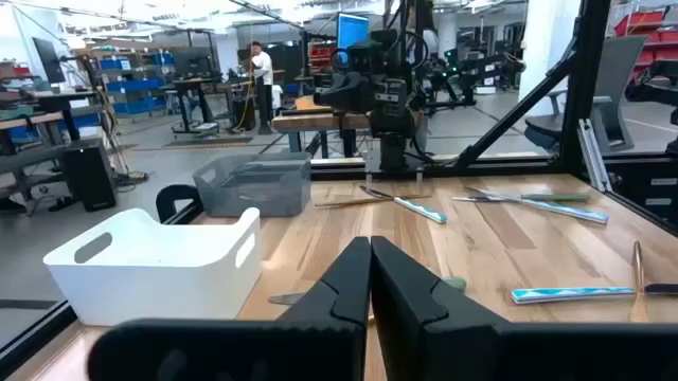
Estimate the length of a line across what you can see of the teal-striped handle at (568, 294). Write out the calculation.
Physical span ≈ 12.1 cm
Endpoints: (512, 297), (633, 292)
Apparent span = √((633 - 512)² + (297 - 292)²) = 121 px
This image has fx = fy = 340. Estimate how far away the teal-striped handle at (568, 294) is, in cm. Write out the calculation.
Distance from the camera = focal length × physical span / apparent span = 340 × 12.1 / 121 = 34.0 cm
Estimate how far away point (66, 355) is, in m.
0.320
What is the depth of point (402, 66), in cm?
57.7
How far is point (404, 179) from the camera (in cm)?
71.8
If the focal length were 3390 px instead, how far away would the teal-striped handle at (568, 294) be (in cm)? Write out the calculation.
Distance from the camera = focal length × physical span / apparent span = 3390 × 12.1 / 121 = 339.0 cm
